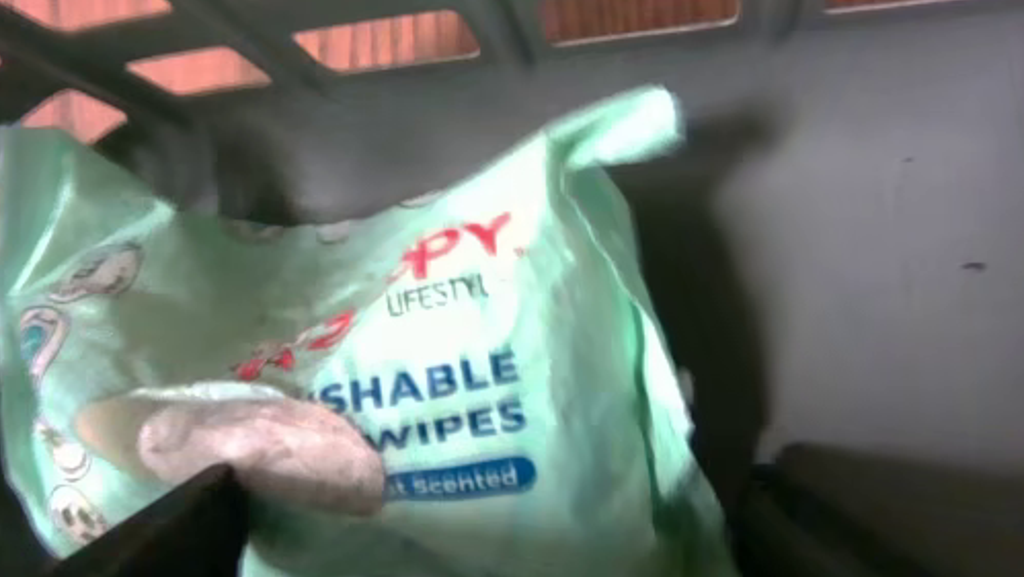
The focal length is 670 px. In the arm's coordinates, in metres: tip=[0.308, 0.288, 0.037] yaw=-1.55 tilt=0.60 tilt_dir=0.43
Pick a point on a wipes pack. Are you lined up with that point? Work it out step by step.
Wipes pack: pixel (419, 329)
Where the gripper would land if lowered vertically: (478, 505)
Gap right in the image ≈ -0.002 m
Gap up in the image ≈ 0.025 m
Image right, in the arm's axes = (cos(yaw), sin(yaw)) = (cos(-1.55), sin(-1.55)) = (0.021, -1.000)
Image up, in the arm's axes = (-sin(yaw), cos(yaw)) = (1.000, 0.021)
Move = gap right · image right + gap up · image up = -0.002 · (0.021, -1.000) + 0.025 · (1.000, 0.021) = (0.025, 0.003) m
Goal = tip + move = (0.308, 0.288) + (0.025, 0.003) = (0.333, 0.291) m
Length of the move = √(0.025² + 0.003²) = 0.025 m
Lined up (within 0.02 m)? 0.025 ≥ 0.02, so no
